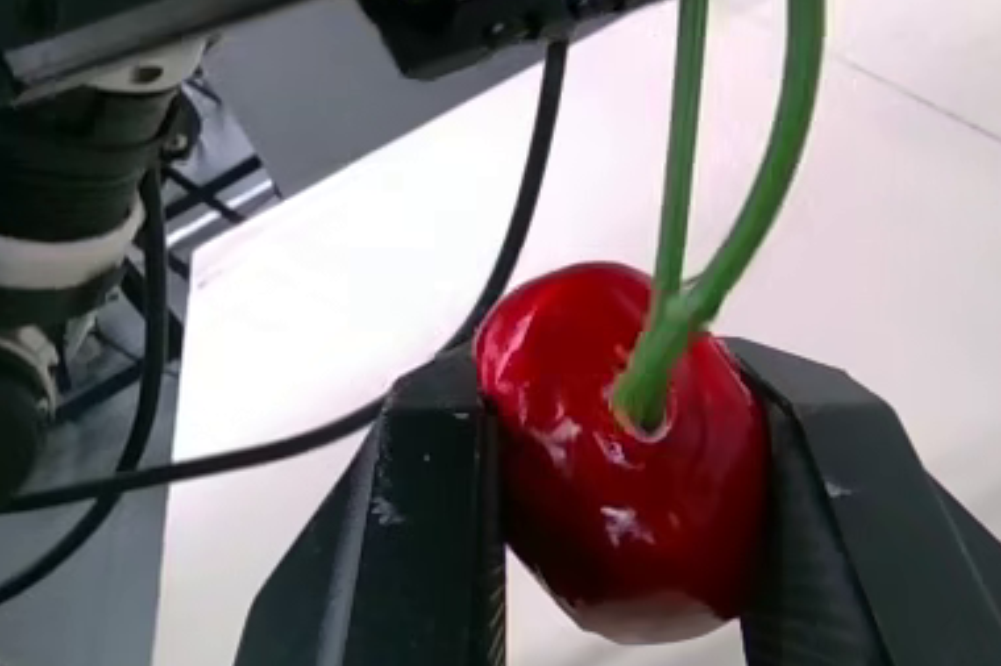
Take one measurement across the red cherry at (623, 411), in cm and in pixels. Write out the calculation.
Real size ≈ 3.0 cm
Edge pixels: (597, 265), (664, 640)
Size in the image = √((664 − 597)² + (640 − 265)²) = 381 px
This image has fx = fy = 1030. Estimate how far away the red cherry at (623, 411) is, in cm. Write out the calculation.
Depth = focal length × real size ÷ size in the image = 1030 × 3.0 ÷ 381 = 8.1 cm
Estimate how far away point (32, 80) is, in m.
0.103
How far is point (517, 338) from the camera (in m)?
0.081
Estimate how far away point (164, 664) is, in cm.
39.1
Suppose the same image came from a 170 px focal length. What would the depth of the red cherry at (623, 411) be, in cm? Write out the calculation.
Depth = focal length × real size ÷ size in the image = 170 × 3.0 ÷ 381 = 1.3 cm
